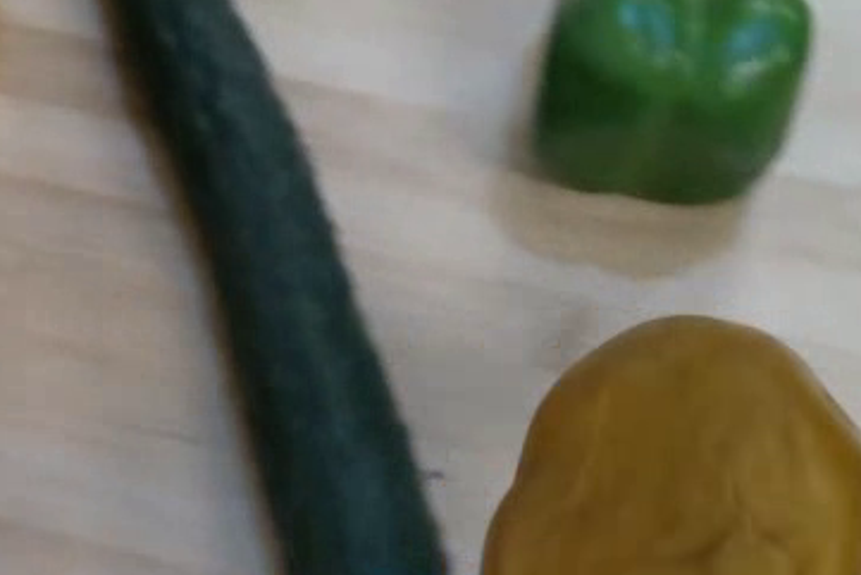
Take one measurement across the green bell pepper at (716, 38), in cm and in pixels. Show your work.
Actual size ~ 5.8 cm
Endpoints: (554, 12), (810, 54)
Size in pixels = sqrt((810 - 554)**2 + (54 - 12)**2) = 259 px
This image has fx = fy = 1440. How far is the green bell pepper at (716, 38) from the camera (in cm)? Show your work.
Depth = focal length * actual size / size in pixels = 1440 * 5.8 / 259 = 32.2 cm
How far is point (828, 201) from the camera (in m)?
0.39
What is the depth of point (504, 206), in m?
0.39
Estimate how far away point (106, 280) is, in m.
0.39
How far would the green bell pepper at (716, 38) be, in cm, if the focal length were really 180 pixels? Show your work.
Depth = focal length * actual size / size in pixels = 180 * 5.8 / 259 = 4.0 cm
